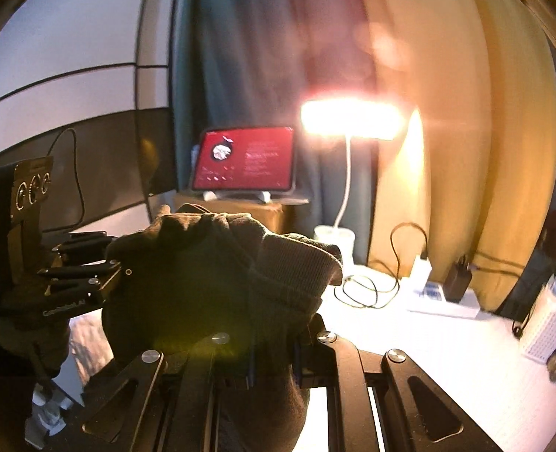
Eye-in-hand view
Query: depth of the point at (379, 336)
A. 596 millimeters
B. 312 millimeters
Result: B
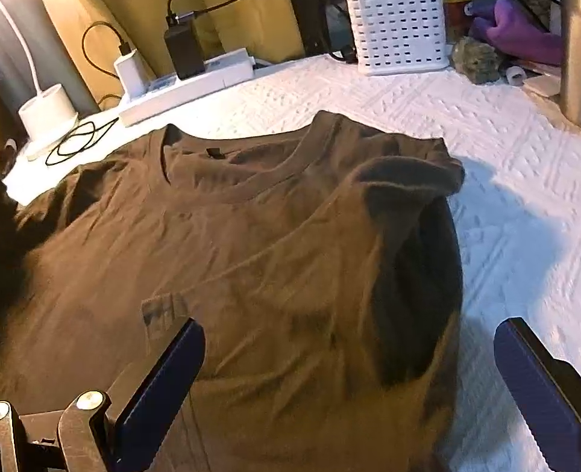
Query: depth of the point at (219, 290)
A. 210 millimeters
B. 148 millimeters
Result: A
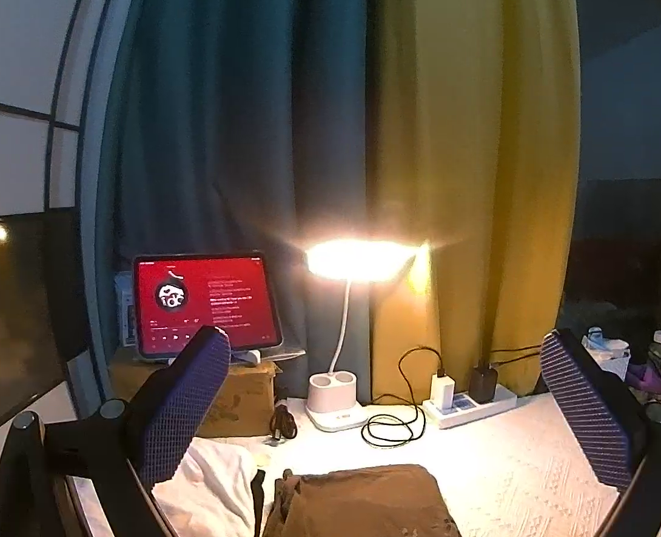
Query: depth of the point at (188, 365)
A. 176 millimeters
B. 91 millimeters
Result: B
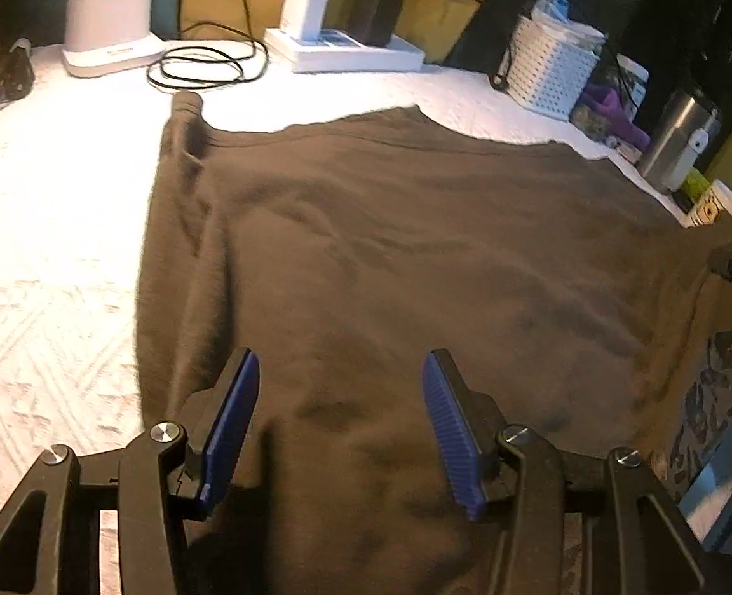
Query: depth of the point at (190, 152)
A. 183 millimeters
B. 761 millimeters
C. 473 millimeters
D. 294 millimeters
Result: A
